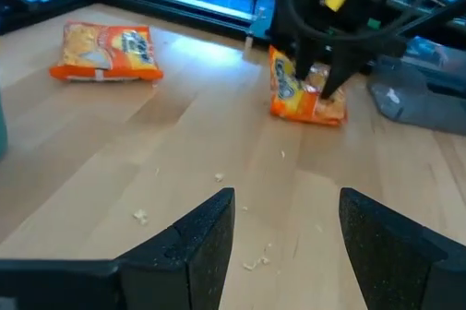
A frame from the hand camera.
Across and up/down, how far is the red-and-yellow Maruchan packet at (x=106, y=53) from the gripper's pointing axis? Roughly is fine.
left 20 centimetres / up 4 centimetres

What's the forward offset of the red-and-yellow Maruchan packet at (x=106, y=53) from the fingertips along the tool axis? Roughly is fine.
29 centimetres

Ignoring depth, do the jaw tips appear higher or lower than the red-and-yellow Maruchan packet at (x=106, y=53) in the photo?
lower

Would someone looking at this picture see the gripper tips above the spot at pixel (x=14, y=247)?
yes

